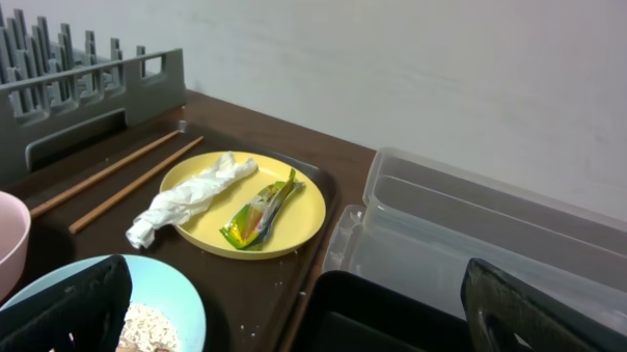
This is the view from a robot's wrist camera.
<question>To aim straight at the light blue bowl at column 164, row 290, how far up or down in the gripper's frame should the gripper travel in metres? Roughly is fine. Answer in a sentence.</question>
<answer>In end-effector coordinates, the vertical delta from the gripper's pointing axis to the light blue bowl is 0.12 metres down.</answer>
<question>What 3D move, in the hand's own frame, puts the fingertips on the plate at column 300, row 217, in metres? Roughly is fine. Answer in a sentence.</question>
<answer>The hand-frame displacement from the fingertips to the plate at column 300, row 217 is 0.01 metres right, 0.14 metres down and 0.25 metres forward.</answer>
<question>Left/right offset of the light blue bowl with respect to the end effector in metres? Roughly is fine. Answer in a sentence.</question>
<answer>In the left-right direction, the light blue bowl is displaced from the claw by 0.09 metres left.</answer>
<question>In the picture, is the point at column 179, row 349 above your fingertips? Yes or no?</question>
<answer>No.</answer>
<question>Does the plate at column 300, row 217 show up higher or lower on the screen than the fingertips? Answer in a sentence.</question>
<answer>The plate at column 300, row 217 is higher in the photo.</answer>
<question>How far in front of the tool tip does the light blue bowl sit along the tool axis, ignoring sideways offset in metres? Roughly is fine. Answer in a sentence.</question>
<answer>In the gripper's forward direction, the gap from the tips to the light blue bowl measures 0.11 metres.</answer>
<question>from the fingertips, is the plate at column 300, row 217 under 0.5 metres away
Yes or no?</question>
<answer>yes</answer>
